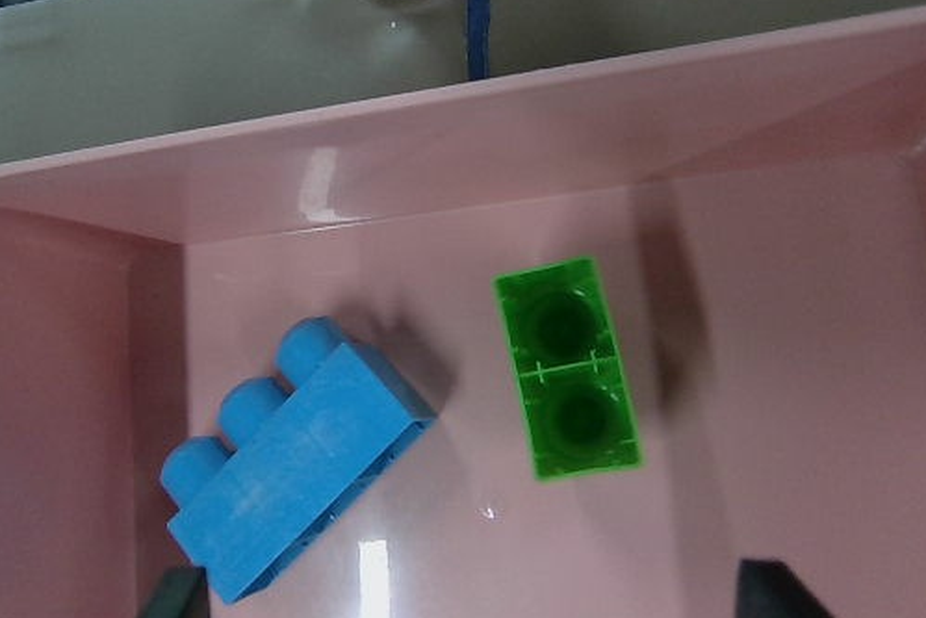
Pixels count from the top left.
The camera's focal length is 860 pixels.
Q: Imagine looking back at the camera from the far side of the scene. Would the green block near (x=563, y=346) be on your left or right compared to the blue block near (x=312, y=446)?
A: Left
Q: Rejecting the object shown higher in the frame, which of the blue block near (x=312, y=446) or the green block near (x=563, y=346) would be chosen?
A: The blue block
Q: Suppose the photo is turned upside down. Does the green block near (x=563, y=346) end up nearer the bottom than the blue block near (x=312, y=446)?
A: Yes
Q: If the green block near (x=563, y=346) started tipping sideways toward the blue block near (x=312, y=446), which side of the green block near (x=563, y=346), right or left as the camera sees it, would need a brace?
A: Left
